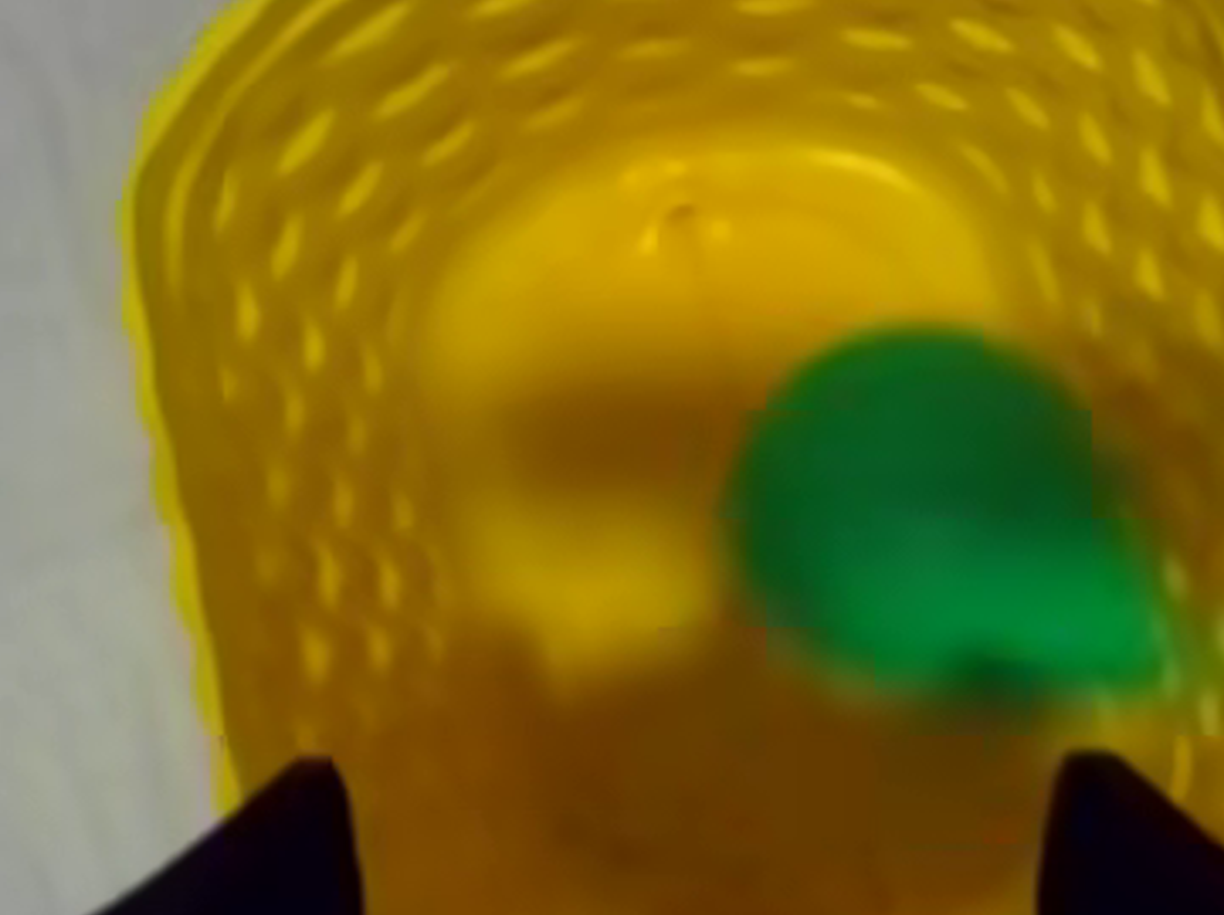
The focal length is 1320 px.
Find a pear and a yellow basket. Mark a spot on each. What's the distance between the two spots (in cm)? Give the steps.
Pear: pixel (947, 530), depth ≈ 27.7 cm
Yellow basket: pixel (235, 377), depth ≈ 20.4 cm
Gap in the image plane ≈ 12.8 cm
Depth gap = 27.7 - 20.4 = 7.3 cm
Straight-line distance = √(gap in the image plane² + depth gap²) = √(12.8² + 7.3²) = 14.7 cm
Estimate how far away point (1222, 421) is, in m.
0.230
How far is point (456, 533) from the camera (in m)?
0.268
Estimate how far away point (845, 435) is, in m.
0.280
